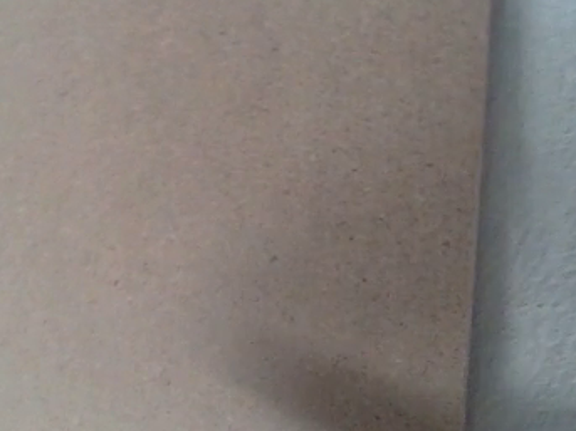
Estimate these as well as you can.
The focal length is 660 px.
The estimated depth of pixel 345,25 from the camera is 112 millimetres.
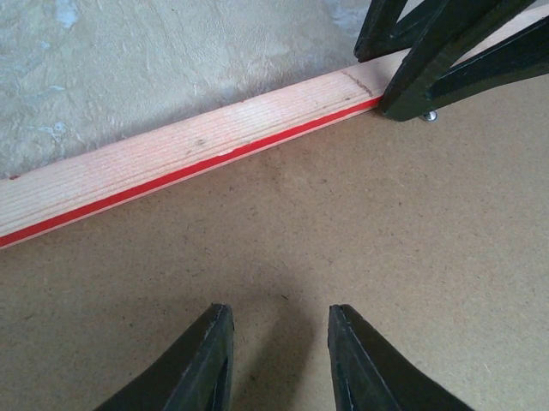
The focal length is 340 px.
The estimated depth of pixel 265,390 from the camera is 97 millimetres.
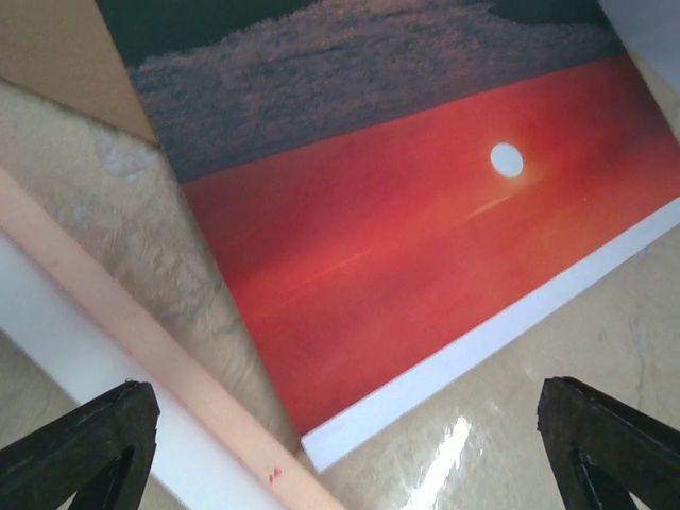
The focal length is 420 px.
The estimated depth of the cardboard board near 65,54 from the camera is 206 millimetres.
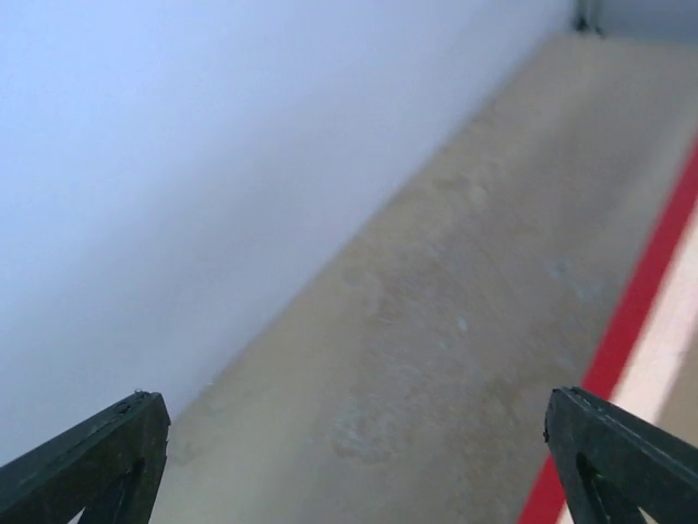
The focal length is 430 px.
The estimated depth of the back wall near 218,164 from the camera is 386 millimetres.
